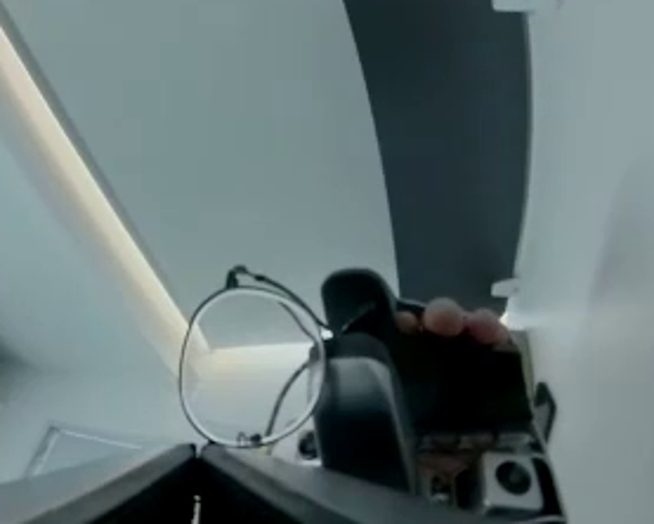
Of the two, the spot at (315, 178) and the spot at (199, 267), the one nearest the camera is the spot at (315, 178).
Given the spot at (478, 114) and the spot at (520, 244), the farther one from the lens is the spot at (520, 244).
In camera coordinates, the spot at (489, 241) has a depth of 0.73m.
